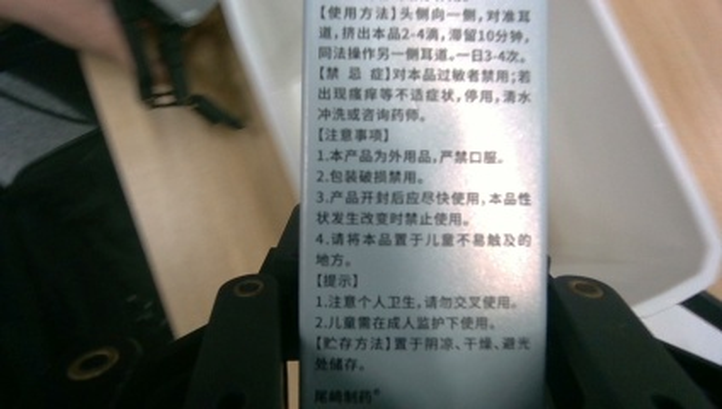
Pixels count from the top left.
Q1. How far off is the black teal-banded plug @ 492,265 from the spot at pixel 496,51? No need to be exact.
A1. not in view

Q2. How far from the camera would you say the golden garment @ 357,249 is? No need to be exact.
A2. not in frame

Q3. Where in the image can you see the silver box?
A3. 421,205

